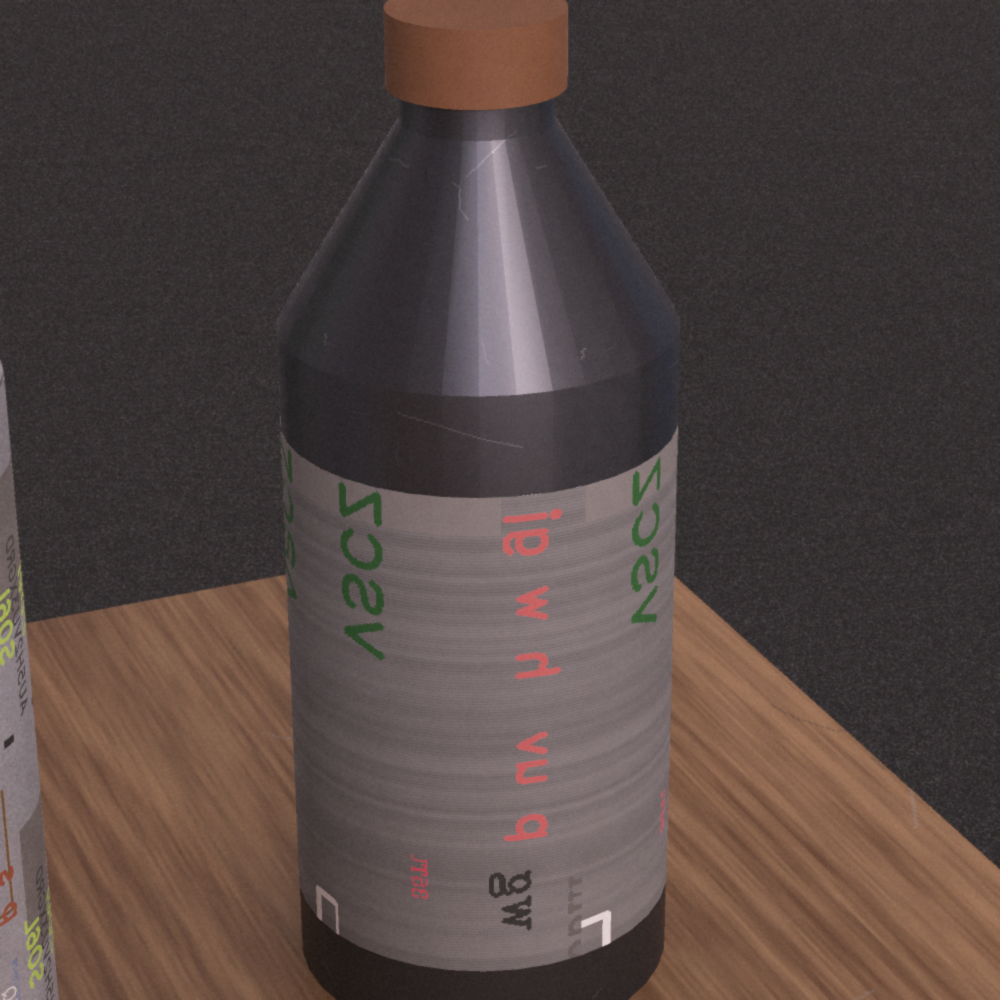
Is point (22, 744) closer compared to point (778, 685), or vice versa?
point (22, 744)

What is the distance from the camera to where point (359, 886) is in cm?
47.3

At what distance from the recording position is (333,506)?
1.459 feet

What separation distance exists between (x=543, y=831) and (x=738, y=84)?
10.218 ft

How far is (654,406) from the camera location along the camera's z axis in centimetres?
44.4

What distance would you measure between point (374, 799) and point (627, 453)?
7.6 cm

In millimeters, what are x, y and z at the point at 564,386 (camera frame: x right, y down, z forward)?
(10, -18, 429)

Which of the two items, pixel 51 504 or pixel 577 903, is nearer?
pixel 577 903

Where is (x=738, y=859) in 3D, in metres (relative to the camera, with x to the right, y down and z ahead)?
(0.047, 0.071, 0.532)

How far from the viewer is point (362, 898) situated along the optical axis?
18.64 inches

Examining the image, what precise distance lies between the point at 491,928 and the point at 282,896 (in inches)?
2.63

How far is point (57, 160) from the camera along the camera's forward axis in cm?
321.4

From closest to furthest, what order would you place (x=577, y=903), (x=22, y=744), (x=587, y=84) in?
(x=22, y=744) → (x=577, y=903) → (x=587, y=84)

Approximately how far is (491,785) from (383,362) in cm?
7.7

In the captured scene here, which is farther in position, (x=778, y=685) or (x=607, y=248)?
(x=778, y=685)

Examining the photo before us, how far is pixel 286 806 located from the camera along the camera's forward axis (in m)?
0.551

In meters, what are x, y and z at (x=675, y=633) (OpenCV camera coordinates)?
(0.041, 0.031, 0.621)

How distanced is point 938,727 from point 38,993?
5.107ft

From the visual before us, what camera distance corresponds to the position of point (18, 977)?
0.442 metres

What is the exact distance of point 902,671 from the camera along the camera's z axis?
2.030 m

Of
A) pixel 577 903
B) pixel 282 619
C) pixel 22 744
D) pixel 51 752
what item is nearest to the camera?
pixel 22 744

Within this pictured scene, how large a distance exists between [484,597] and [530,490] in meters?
0.020

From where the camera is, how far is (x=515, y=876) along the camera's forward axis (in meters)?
0.464
